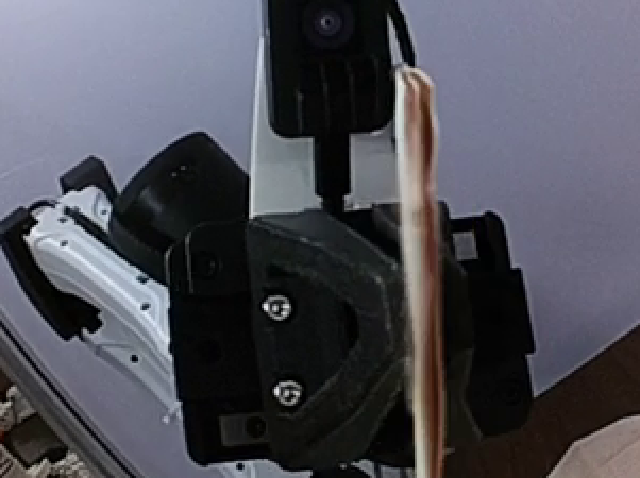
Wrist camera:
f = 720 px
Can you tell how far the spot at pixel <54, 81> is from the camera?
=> 66.2 cm or so.
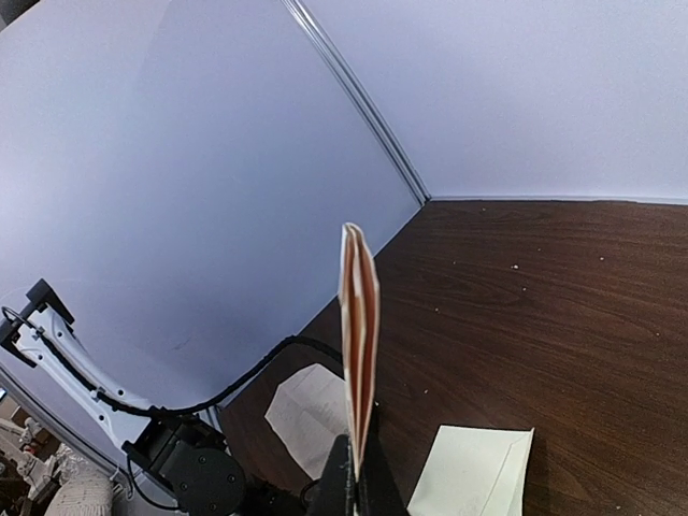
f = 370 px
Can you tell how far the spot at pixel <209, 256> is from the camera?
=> 70.3 cm or so.
